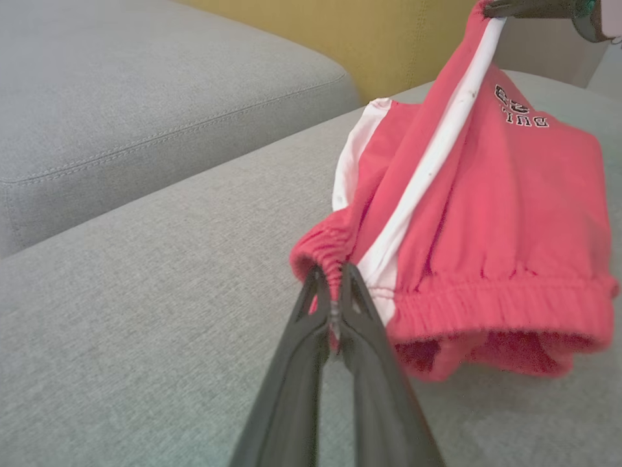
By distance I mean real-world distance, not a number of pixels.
The distance separating the spot at pixel (x=600, y=368) and the spot at pixel (x=503, y=391) is roughly 0.053 m.
The distance separating the spot at pixel (x=610, y=168) and the spot at pixel (x=50, y=273) is roughly 0.418 m.
The distance separating the spot at pixel (x=88, y=129) and the spot at pixel (x=108, y=159) is roughly 0.044 m.
Depth-wise, the spot at pixel (x=108, y=159) exceeds the spot at pixel (x=157, y=399) by 0.234 m.
The distance between the lens and the spot at pixel (x=503, y=391) is 0.124 m.
The spot at pixel (x=600, y=368) appears at a camera distance of 0.130 m.
From the viewpoint of this photo, the spot at pixel (x=88, y=129) is 0.368 m away.
